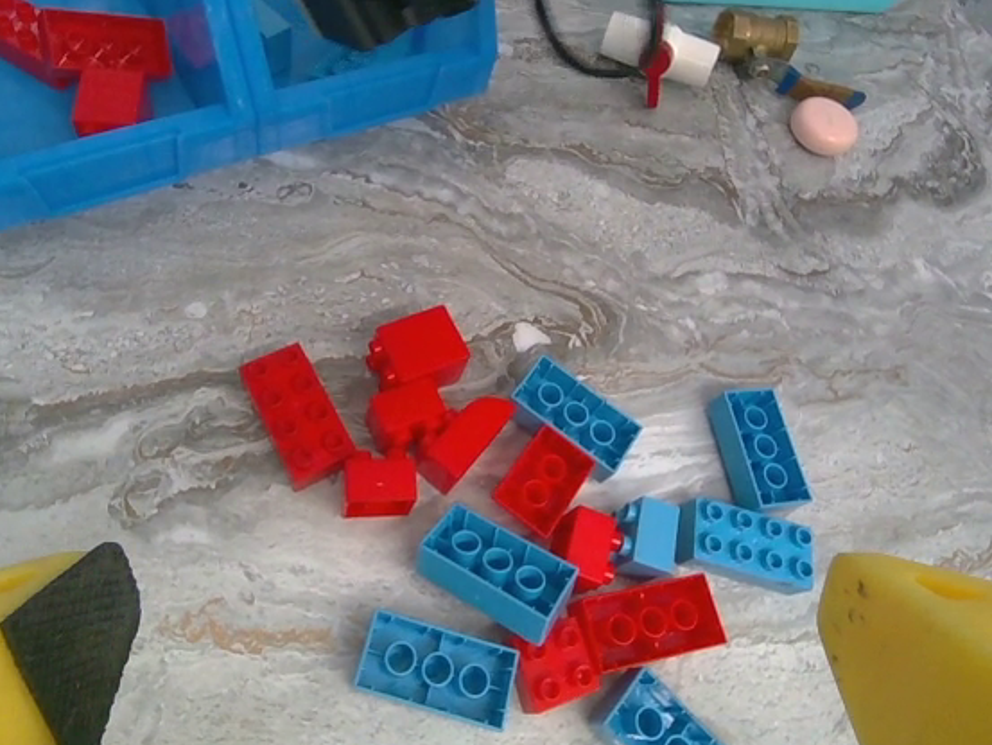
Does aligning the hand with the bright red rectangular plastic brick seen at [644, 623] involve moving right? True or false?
True.
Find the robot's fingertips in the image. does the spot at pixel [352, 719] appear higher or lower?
The spot at pixel [352, 719] is lower in the image.
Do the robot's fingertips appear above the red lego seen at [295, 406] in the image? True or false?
False.
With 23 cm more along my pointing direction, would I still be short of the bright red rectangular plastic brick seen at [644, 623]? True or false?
False.
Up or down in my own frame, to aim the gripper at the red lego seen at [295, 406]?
Shift down.
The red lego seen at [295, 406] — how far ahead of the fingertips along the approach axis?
Approx. 21.4 cm.
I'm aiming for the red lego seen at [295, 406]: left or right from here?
Left, I think.
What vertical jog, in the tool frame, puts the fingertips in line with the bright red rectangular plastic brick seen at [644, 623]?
That's 18.9 cm down, gripper frame.
